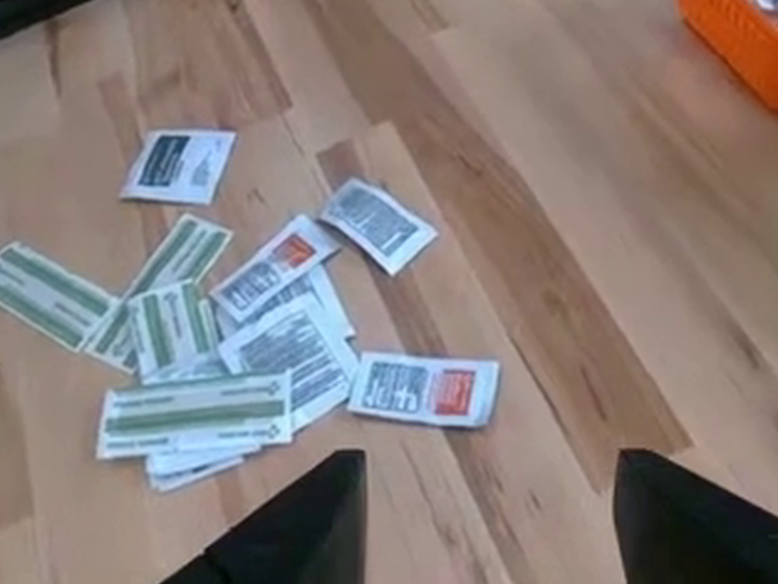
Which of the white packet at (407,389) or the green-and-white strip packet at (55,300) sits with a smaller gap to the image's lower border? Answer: the white packet
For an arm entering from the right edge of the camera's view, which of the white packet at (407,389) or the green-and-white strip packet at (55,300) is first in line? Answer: the white packet
